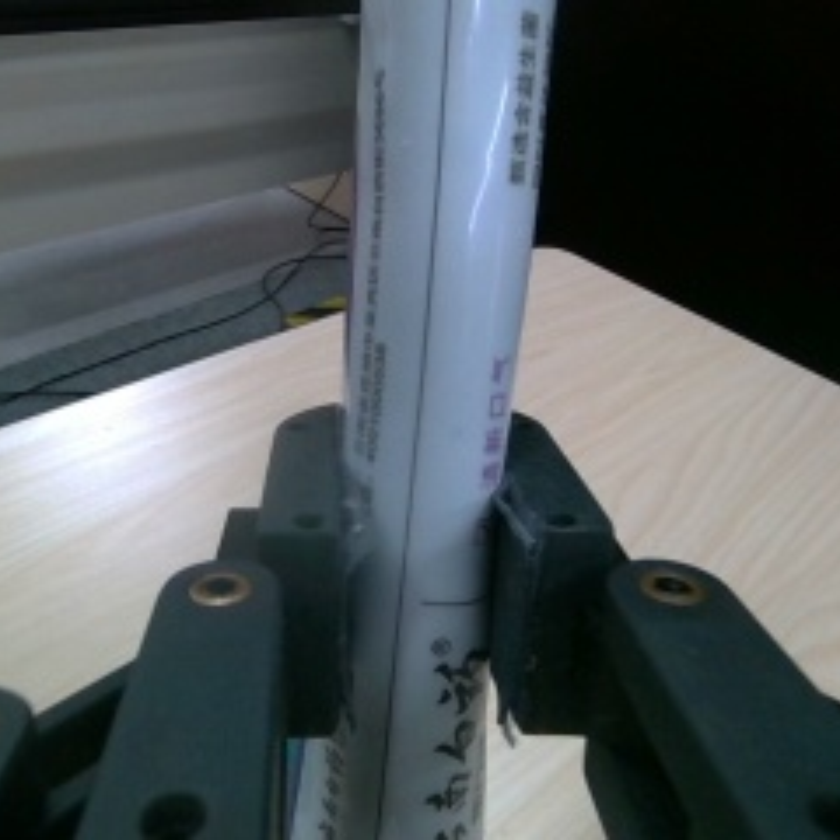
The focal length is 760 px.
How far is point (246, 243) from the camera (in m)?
2.072
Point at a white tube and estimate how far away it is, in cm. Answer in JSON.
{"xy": [453, 75], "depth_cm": 7.2}
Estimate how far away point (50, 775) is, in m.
0.064
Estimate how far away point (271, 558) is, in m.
0.076
